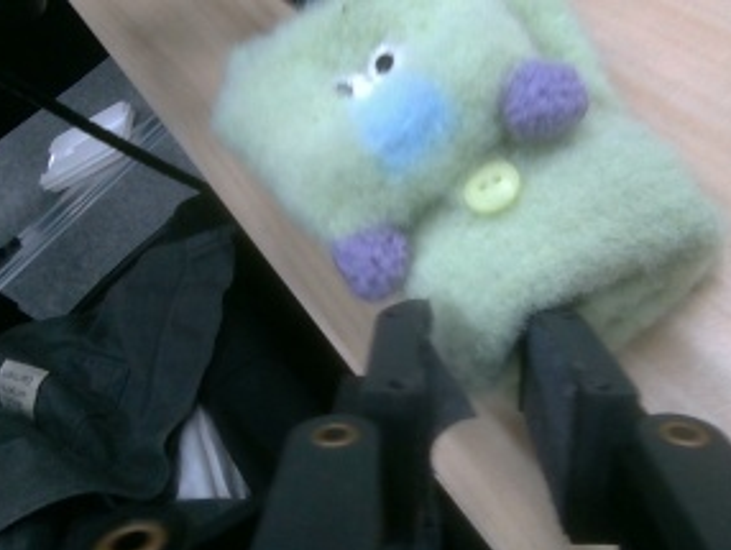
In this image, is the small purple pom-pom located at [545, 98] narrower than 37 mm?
yes
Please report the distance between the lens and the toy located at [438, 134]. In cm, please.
10.9 cm
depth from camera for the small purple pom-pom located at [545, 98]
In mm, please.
104 mm
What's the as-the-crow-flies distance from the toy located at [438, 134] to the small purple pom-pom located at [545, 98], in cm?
2.1 cm
